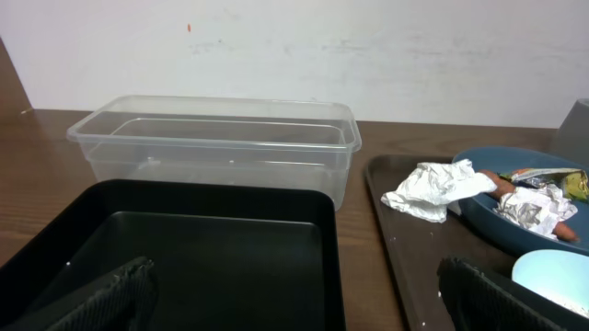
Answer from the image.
In a horizontally flipped print of this photo, which half, left or right, should you tell a friend to check for the part of the pale blue bowl at (550, 271)?
Left
Someone who gets it right says the carrot at (563, 231) is on which side of the gripper in the camera view, left or right?
Right
Which way, left or right, is the correct direction to pan the camera to centre the pale blue bowl at (550, 271)?
Right
